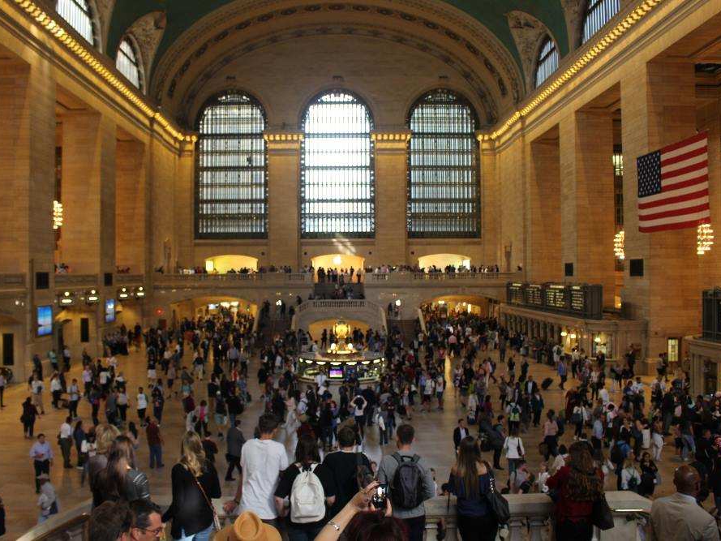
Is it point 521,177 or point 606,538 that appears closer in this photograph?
point 606,538

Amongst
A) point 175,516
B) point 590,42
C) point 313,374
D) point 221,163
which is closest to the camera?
point 175,516

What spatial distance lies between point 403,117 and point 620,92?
19.9m

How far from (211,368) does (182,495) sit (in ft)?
63.9

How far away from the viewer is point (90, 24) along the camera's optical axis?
26897mm

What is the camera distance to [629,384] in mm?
15421

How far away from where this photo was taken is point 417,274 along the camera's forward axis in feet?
119

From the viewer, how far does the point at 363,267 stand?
44.5 metres

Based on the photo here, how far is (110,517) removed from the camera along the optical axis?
2984mm

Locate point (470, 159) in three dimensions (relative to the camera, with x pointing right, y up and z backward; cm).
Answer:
(735, 742, -4420)

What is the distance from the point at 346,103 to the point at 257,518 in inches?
1671

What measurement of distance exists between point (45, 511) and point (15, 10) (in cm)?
1746

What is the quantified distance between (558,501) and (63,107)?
27.9 metres

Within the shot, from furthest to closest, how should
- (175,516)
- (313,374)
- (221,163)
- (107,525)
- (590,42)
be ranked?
(221,163), (590,42), (313,374), (175,516), (107,525)

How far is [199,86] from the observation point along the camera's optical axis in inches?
1666

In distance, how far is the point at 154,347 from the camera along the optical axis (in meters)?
22.0

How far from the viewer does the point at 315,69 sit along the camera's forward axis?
42.9 metres

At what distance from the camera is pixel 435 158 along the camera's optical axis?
145ft

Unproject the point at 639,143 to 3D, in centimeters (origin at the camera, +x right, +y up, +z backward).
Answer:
(947, 430, -2264)

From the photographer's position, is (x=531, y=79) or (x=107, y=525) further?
(x=531, y=79)

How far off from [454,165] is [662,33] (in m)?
23.4

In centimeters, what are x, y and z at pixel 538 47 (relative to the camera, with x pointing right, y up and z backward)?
(900, 1132, -3368)
